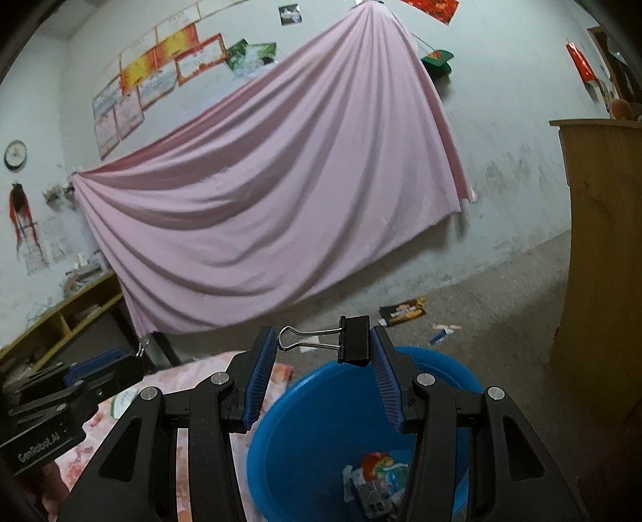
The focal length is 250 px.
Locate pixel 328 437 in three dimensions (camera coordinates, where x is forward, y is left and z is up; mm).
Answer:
(324, -15, -270)

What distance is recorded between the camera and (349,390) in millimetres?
326

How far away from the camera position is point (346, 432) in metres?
0.34

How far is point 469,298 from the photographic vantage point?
1.01 meters

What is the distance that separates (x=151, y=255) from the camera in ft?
3.28

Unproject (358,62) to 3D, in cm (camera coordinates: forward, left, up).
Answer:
(77.6, -17.4, 88.3)

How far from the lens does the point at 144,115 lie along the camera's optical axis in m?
0.86

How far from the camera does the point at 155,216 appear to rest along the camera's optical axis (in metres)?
0.98

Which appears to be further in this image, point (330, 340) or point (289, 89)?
point (330, 340)

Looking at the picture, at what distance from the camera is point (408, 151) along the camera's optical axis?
2.899ft

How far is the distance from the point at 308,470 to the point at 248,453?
120mm

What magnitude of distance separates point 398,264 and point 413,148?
536 millimetres

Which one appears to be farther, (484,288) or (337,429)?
(484,288)

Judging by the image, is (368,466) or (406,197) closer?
(368,466)

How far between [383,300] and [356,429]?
894 mm

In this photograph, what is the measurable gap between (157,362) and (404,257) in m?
1.70

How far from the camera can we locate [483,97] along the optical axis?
2.658 feet
